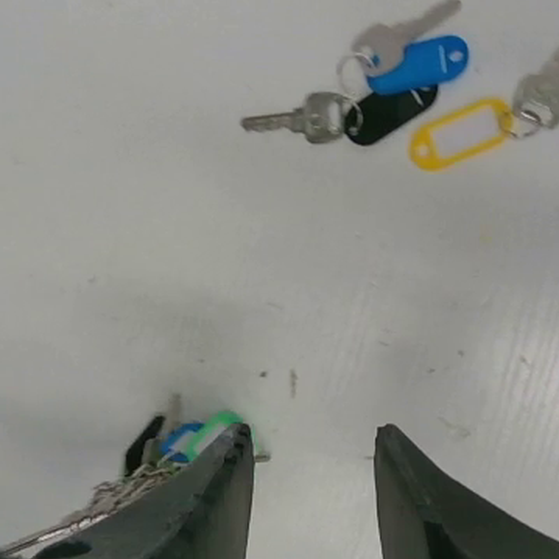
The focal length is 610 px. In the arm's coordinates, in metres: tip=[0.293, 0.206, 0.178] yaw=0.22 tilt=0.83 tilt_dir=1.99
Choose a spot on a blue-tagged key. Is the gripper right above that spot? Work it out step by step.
Blue-tagged key: pixel (433, 61)
Going straight down, the gripper lands at: (387, 379)
Offset right in the picture ≈ 0.021 m
Offset up in the picture ≈ 0.149 m
Picture right, in the arm's axes = (cos(yaw), sin(yaw)) = (cos(0.22), sin(0.22)) = (0.976, 0.218)
Picture up, in the arm's axes = (-sin(yaw), cos(yaw)) = (-0.218, 0.976)
Move = offset right × picture right + offset up × picture up = 0.021 × (0.976, 0.218) + 0.149 × (-0.218, 0.976) = (-0.012, 0.150) m
Goal = tip + move = (0.293, 0.206) + (-0.012, 0.150) = (0.281, 0.356) m
Length of the move = √((-0.012)² + 0.150²) = 0.150 m
Lined up (within 0.02 m)? 0.150 ≥ 0.02, so no
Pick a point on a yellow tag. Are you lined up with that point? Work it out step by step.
Yellow tag: pixel (427, 142)
Going straight down, the gripper lands at: (387, 379)
Offset right in the picture ≈ 0.018 m
Offset up in the picture ≈ 0.114 m
Picture right, in the arm's axes = (cos(yaw), sin(yaw)) = (cos(0.22), sin(0.22)) = (0.976, 0.218)
Picture up, in the arm's axes = (-sin(yaw), cos(yaw)) = (-0.218, 0.976)
Move = offset right × picture right + offset up × picture up = 0.018 × (0.976, 0.218) + 0.114 × (-0.218, 0.976) = (-0.007, 0.115) m
Goal = tip + move = (0.293, 0.206) + (-0.007, 0.115) = (0.286, 0.321) m
Length of the move = √((-0.007)² + 0.115²) = 0.115 m
Lined up (within 0.02 m)? 0.115 ≥ 0.02, so no
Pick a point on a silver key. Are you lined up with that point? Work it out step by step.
Silver key: pixel (382, 42)
Going straight down, the gripper lands at: (387, 379)
Offset right in the picture ≈ -0.003 m
Offset up in the picture ≈ 0.161 m
Picture right, in the arm's axes = (cos(yaw), sin(yaw)) = (cos(0.22), sin(0.22)) = (0.976, 0.218)
Picture up, in the arm's axes = (-sin(yaw), cos(yaw)) = (-0.218, 0.976)
Move = offset right × picture right + offset up × picture up = -0.003 × (0.976, 0.218) + 0.161 × (-0.218, 0.976) = (-0.038, 0.156) m
Goal = tip + move = (0.293, 0.206) + (-0.038, 0.156) = (0.255, 0.362) m
Length of the move = √((-0.038)² + 0.156²) = 0.161 m
Lined up (within 0.02 m)? 0.161 ≥ 0.02, so no
